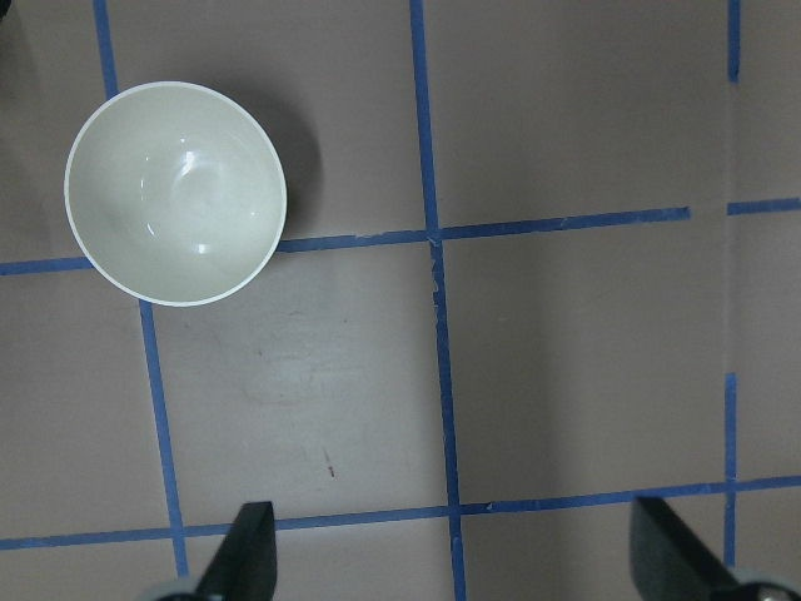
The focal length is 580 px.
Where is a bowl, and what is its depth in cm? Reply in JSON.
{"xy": [177, 187], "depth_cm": 46.1}
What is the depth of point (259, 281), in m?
0.476
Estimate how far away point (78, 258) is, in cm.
47.3
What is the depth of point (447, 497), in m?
0.501
